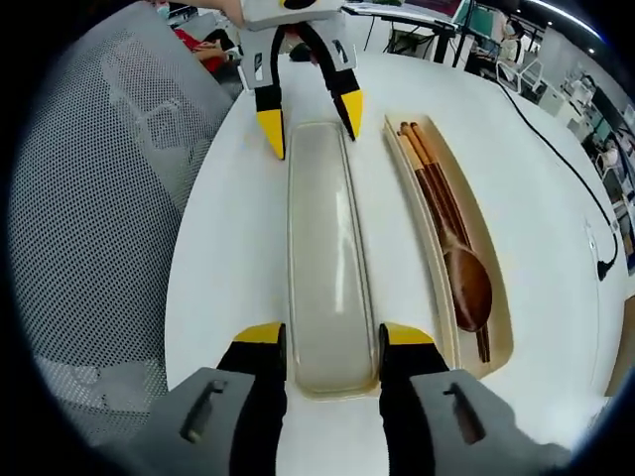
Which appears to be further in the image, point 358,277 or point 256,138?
point 256,138

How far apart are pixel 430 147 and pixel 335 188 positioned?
105 mm

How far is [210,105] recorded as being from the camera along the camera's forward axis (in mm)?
214

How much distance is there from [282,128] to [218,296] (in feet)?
0.479

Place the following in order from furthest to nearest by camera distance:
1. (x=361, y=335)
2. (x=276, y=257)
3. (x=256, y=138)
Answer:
(x=256, y=138)
(x=276, y=257)
(x=361, y=335)

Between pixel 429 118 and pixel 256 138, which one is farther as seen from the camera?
pixel 256 138

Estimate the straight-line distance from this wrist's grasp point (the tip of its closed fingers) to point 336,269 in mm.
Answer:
33

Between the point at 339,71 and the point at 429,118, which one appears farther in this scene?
the point at 429,118

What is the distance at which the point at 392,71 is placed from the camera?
281 millimetres

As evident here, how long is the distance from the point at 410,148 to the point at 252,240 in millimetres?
158

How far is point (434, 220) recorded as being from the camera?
14.6 centimetres

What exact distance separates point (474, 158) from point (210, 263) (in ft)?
0.927

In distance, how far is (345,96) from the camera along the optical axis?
158mm

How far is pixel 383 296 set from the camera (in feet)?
0.429

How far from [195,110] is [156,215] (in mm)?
142

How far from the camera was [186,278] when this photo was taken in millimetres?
138

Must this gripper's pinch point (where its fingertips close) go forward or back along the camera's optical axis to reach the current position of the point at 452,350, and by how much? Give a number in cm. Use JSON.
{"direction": "back", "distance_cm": 3.1}

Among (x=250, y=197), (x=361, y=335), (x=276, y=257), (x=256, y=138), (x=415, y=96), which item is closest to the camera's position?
(x=361, y=335)

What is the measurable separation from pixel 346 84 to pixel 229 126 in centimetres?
15.3

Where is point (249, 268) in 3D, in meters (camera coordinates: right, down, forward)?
(-0.057, 0.026, 0.142)

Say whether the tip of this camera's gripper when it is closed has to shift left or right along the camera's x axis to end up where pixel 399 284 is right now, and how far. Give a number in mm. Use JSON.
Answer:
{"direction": "right", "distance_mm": 37}

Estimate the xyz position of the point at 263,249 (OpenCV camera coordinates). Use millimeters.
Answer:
(-47, 13, 147)

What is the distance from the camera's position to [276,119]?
6.08 inches

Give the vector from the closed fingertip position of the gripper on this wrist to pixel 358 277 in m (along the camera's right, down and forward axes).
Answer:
(0.008, -0.026, 0.004)

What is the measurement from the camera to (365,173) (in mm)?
174

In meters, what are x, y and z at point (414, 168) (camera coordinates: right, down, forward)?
(0.073, -0.054, 0.162)

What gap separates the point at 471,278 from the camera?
0.113 metres
